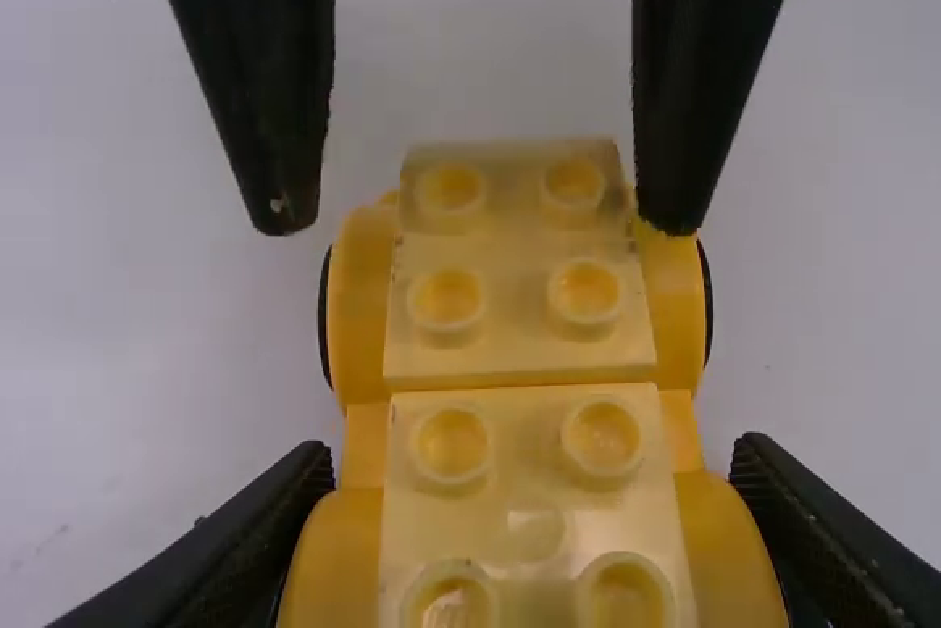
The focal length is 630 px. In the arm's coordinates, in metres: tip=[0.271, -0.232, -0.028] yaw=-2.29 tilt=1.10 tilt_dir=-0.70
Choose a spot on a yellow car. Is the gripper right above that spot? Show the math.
Yellow car: at (520, 338)
Spot straight below the gripper: (533, 475)
Offset right in the picture: about -0.001 m
Offset up in the picture: about 0.009 m
Picture right, in the arm's axes = (cos(yaw), sin(yaw)) = (cos(-2.29), sin(-2.29)) = (-0.659, -0.752)
Picture up, in the arm's axes = (-sin(yaw), cos(yaw)) = (0.752, -0.659)
Move = offset right * picture right + offset up * picture up = -0.001 * (-0.659, -0.752) + 0.009 * (0.752, -0.659) = (0.007, -0.005) m
New position = tip + move = (0.271, -0.232) + (0.007, -0.005) = (0.278, -0.237) m
Length of the move = sqrt(0.007^2 + (-0.005)^2) = 0.009 m
Lined up (within 0.02 m)? 0.009 < 0.02, so yes
